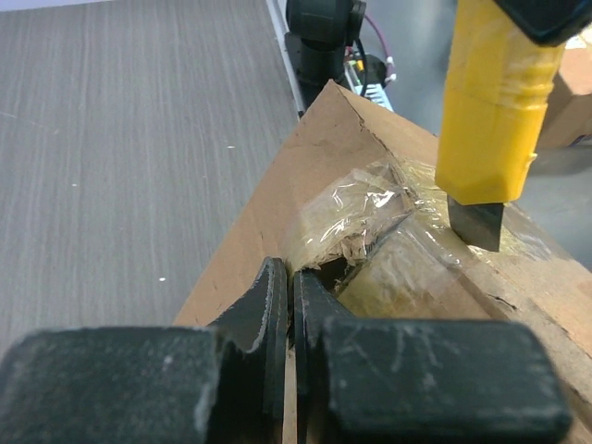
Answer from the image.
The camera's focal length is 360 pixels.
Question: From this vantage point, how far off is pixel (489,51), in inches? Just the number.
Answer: 2.6

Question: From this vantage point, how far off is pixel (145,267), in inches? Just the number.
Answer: 15.3

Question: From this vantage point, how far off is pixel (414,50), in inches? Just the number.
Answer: 22.2

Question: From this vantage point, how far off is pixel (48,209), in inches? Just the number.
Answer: 16.5

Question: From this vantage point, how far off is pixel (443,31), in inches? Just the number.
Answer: 23.0

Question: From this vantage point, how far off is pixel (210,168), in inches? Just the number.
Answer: 17.7

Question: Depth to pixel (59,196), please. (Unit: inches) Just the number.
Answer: 16.9

